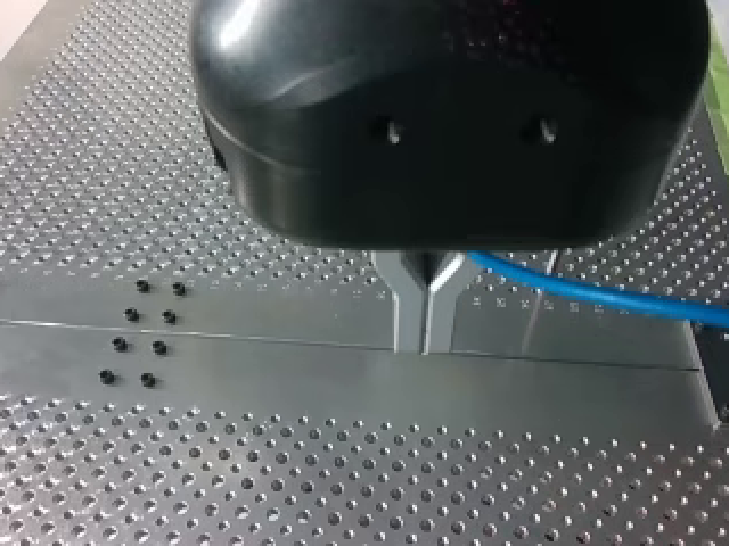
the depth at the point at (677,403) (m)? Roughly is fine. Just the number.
0.51
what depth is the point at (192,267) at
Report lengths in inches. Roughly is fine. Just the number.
23
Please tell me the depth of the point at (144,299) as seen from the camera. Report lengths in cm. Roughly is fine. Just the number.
57
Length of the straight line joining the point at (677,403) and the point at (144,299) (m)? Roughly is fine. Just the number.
0.42
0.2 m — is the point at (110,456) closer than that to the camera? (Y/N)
N.
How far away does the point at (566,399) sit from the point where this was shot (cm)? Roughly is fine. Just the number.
51
